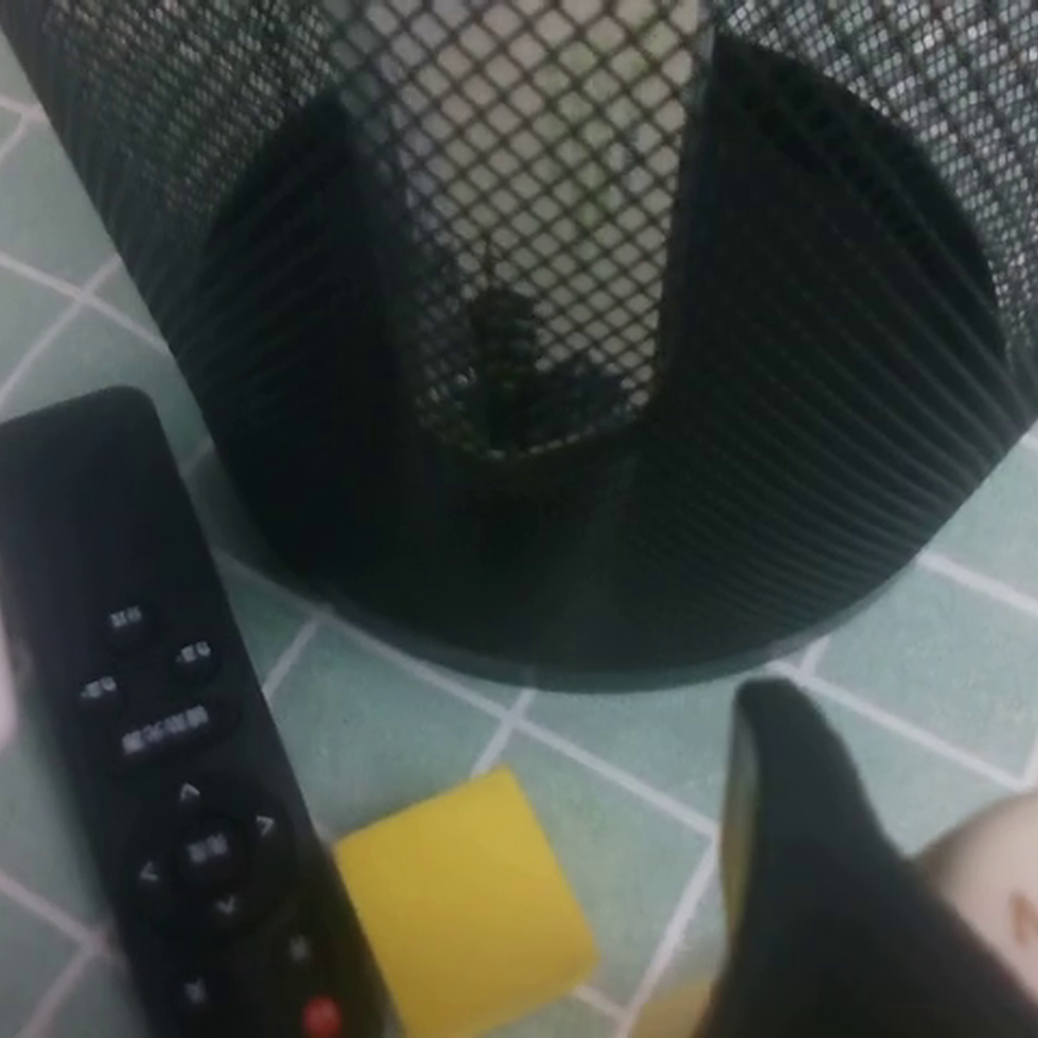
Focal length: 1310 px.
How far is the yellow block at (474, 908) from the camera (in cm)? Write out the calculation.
Actual size ≈ 3.7 cm
Edge pixels: (375, 952), (560, 870)
Size in pixels = √((560 − 375)² + (952 − 870)²) = 202 px
Depth = focal length × actual size / size in pixels = 1310 × 3.7 / 202 = 24.0 cm
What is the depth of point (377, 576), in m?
0.265
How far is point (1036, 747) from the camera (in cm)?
28.7
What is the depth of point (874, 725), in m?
0.289
